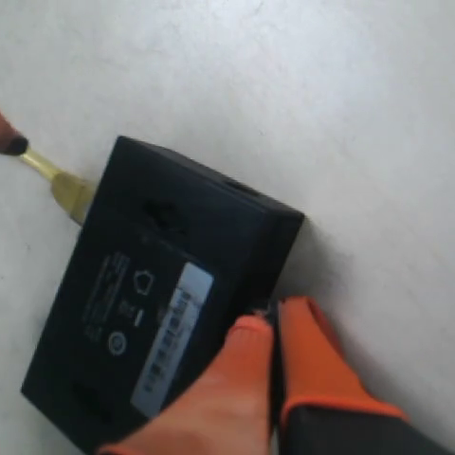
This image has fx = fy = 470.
The gripper needs to line up with the pale barcode label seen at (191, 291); what side-to-side move does that take (centimetres)? Roughly is fine.
left 2 centimeters
